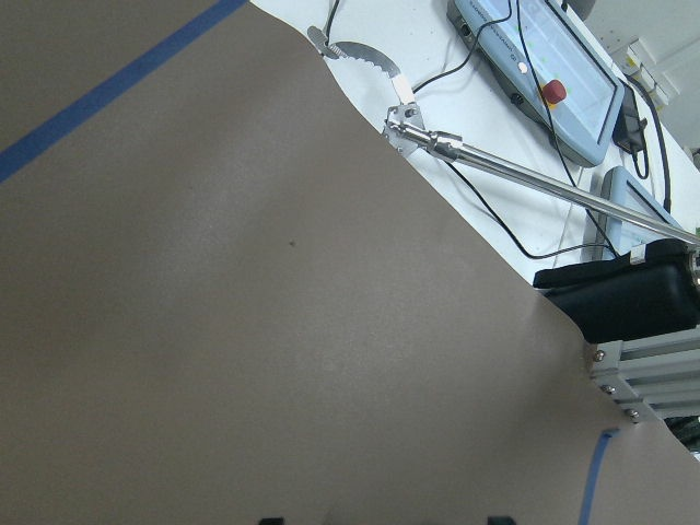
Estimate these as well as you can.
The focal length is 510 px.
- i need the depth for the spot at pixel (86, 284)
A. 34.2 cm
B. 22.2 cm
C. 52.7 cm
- B.
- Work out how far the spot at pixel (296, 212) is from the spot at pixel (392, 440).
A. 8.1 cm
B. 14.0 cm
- B.
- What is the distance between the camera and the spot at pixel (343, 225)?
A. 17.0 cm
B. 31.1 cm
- B.
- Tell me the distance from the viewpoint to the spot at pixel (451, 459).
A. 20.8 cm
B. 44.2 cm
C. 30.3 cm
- C.
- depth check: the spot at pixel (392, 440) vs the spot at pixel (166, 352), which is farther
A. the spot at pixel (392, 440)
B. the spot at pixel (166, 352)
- A.
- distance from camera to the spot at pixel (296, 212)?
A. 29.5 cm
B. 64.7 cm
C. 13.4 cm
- A.
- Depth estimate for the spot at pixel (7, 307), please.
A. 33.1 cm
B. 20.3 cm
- B.
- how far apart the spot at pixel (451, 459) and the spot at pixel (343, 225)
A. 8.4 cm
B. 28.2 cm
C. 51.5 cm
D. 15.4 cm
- D.
